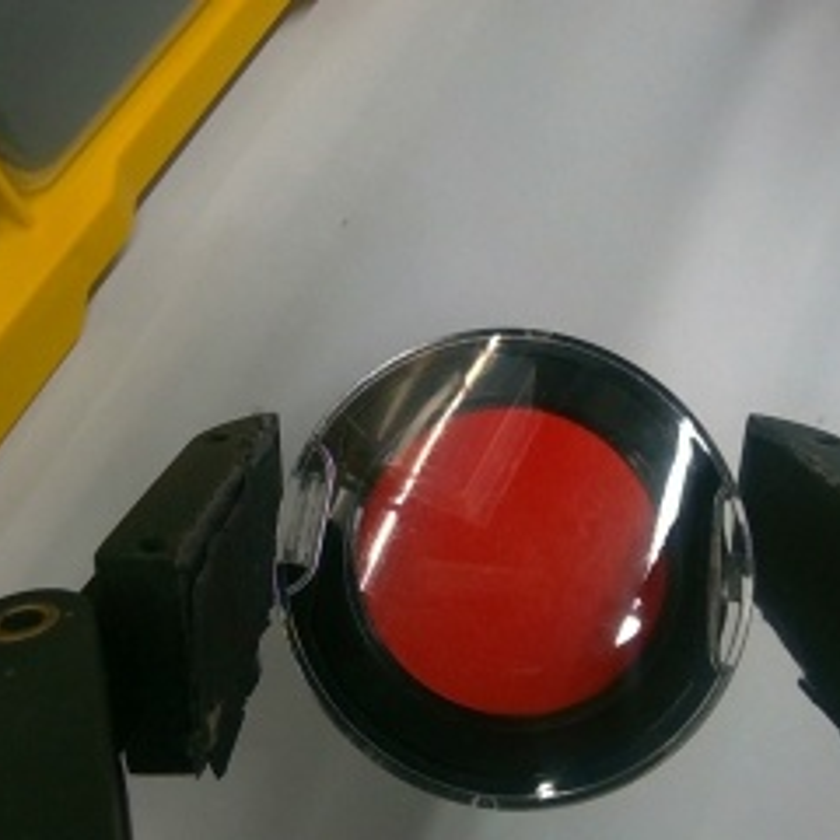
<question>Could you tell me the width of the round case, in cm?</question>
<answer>Approx. 5.1 cm.</answer>
